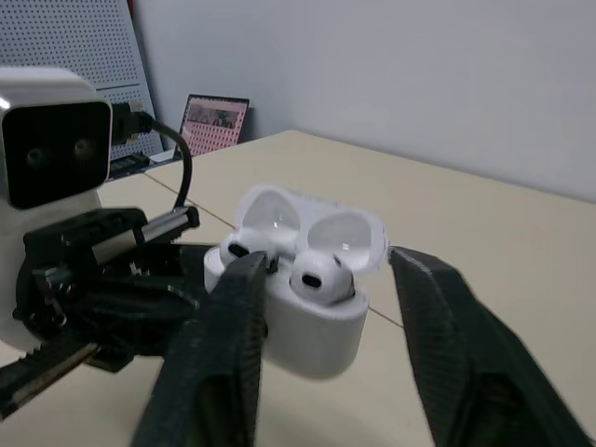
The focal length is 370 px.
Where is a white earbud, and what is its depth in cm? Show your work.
Location: (245, 241)
Opposite edges: (220, 248), (273, 242)
Apparent span = sqrt((273 - 220)^2 + (248 - 242)^2) = 53 px
Physical span ≈ 1.8 cm
Distance from the camera = focal length * physical span / apparent span = 370 * 1.8 / 53 = 12.6 cm
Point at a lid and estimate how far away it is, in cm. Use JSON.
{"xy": [303, 223], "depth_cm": 11.5}
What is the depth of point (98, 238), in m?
0.135
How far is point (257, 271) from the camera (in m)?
0.084
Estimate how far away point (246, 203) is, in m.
0.127
